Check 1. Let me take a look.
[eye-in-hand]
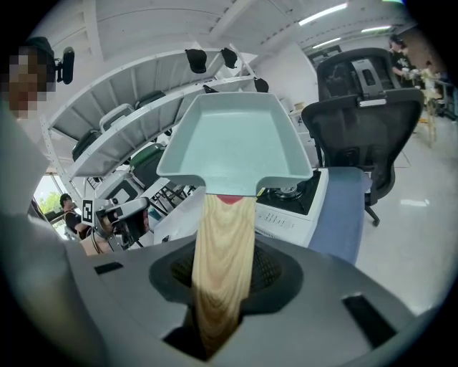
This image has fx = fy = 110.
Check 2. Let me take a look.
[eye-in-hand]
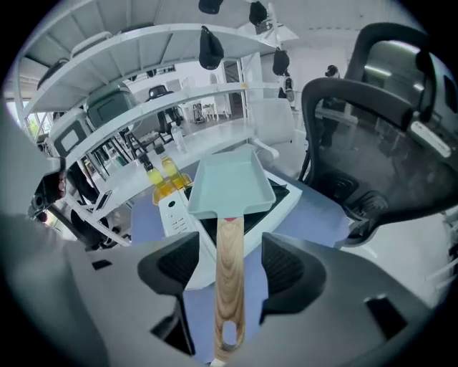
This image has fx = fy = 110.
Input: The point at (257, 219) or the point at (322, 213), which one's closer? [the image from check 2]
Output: I'd say the point at (257, 219).
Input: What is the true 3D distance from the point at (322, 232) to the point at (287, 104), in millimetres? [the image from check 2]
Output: Around 1143 mm, point to point.
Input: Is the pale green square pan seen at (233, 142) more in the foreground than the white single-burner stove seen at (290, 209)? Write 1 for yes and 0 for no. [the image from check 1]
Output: 1
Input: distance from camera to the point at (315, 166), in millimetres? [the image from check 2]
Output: The depth is 330 mm.
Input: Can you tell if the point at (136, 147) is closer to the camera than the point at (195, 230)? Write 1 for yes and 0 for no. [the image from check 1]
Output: 0
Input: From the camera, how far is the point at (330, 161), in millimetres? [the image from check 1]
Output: It's roughly 475 mm from the lens.
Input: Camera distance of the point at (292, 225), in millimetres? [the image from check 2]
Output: Maybe 262 mm.
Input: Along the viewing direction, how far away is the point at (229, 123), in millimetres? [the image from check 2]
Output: 1268 mm.
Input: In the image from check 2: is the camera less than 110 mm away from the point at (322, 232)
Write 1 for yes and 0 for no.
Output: 0
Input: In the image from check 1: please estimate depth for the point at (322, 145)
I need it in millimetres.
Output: The point at (322, 145) sits about 421 mm away.
